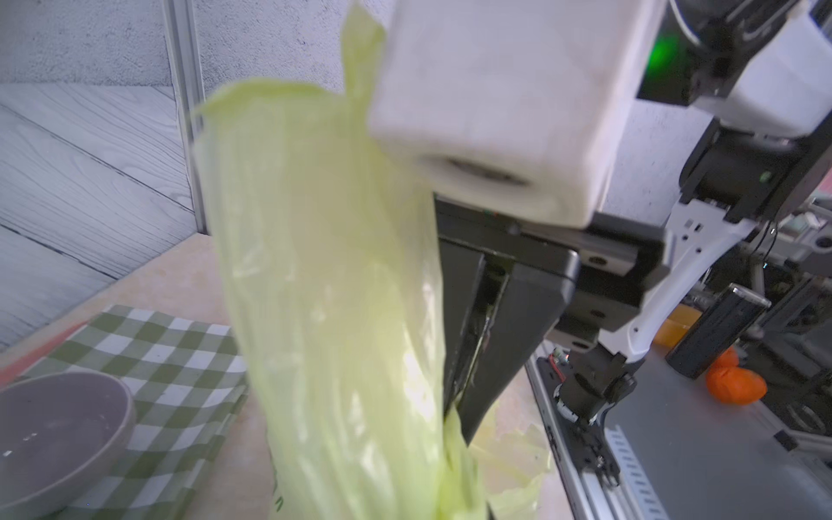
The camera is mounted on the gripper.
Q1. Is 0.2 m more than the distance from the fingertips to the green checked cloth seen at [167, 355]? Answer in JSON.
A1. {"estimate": false}

